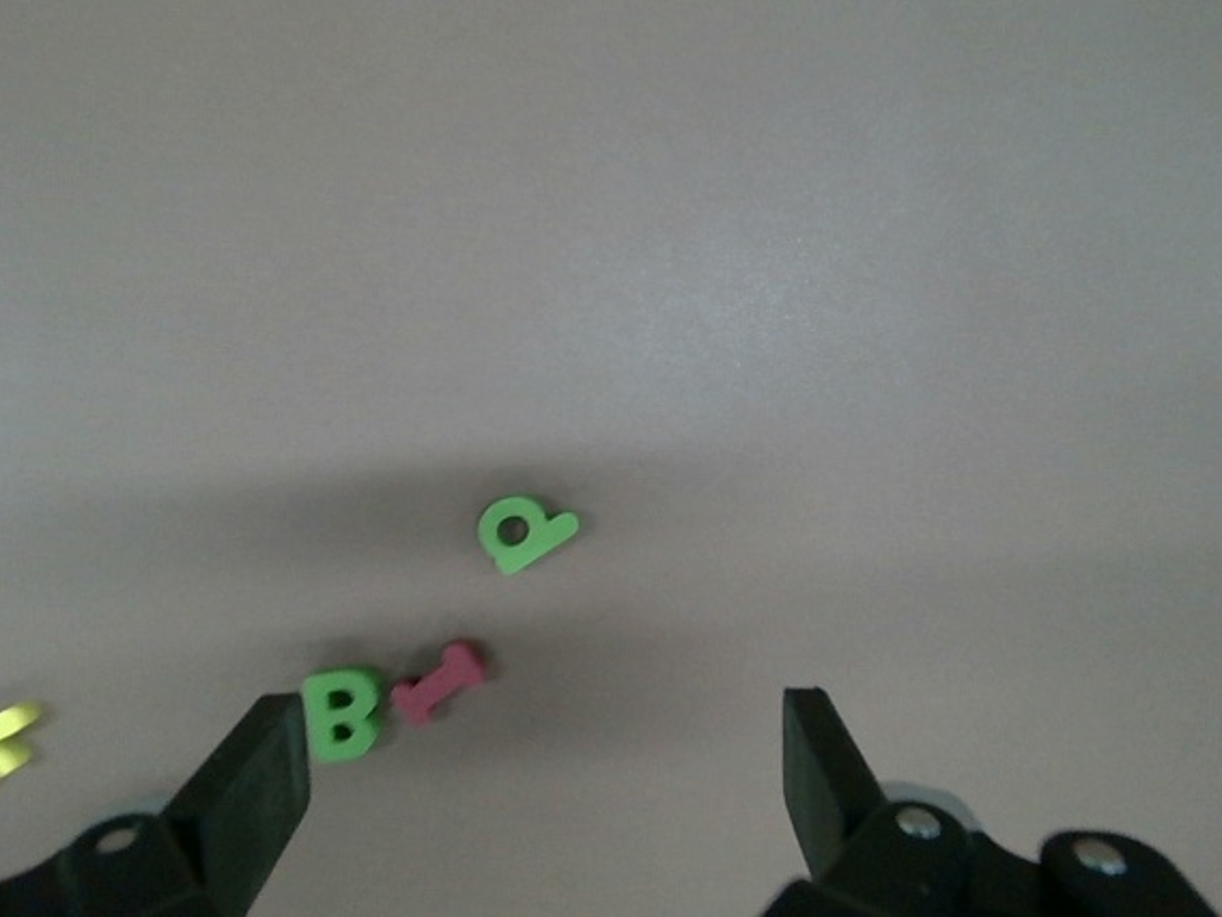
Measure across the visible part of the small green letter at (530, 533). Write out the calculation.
Physical span ≈ 2.3 cm
Edges: (508, 498), (544, 555)
Span in pixels = sqrt((544 - 508)^2 + (555 - 498)^2) = 67 px
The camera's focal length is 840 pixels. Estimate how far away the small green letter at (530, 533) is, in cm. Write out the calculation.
Distance from the camera = focal length * physical span / span in pixels = 840 * 2.3 / 67 = 28.8 cm
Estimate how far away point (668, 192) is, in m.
0.30
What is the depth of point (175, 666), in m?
0.30
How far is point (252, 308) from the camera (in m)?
0.30
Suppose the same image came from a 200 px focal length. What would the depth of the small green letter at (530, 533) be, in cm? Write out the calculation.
Distance from the camera = focal length * physical span / span in pixels = 200 * 2.3 / 67 = 6.9 cm
